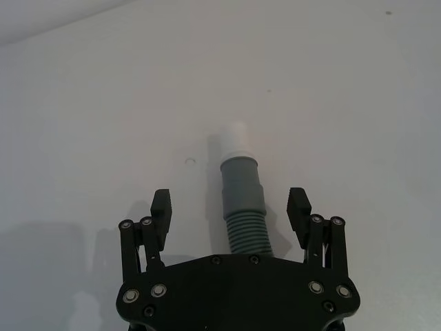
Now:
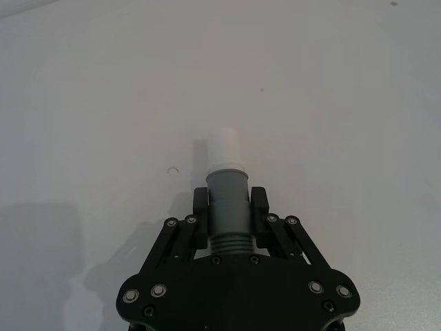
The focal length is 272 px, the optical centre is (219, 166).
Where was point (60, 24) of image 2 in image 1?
[89, 38]
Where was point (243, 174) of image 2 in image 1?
[253, 161]
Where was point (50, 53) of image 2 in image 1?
[81, 63]
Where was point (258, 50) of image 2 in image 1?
[265, 57]
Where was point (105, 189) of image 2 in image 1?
[131, 178]
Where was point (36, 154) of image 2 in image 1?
[70, 149]
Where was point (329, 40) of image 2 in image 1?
[329, 46]
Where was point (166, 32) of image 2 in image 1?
[182, 43]
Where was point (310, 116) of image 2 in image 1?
[312, 113]
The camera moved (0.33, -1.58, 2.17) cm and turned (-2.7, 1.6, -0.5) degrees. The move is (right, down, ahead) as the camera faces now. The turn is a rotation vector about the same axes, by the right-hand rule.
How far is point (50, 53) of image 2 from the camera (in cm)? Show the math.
Match in image 1: (81, 63)
Lens distortion: small
With the camera's turn undone = (81, 63) rotated by (2.7, -1.6, 0.5) degrees = (69, 45)
Parallax in x = 69 - 50 = 19 px
Pixels from centre = 69 - 219 = -150 px
Depth = (focal length · move right - pixels from centre · move ahead) / parallax = (272 · 0.33 - (-150) · 2.17) / 19 = (89.76 - (-325.5)) / 19 = 415.26 / 19 = 21.9 cm
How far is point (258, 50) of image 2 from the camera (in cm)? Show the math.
Match in image 1: (265, 57)
Lens distortion: small
With the camera's turn undone = (265, 57) rotated by (2.7, -1.6, 0.5) degrees = (259, 43)
Parallax in y = 43 - 50 = -7 px, too small to triangulate
Depth by eye ≈ 21.5 cm
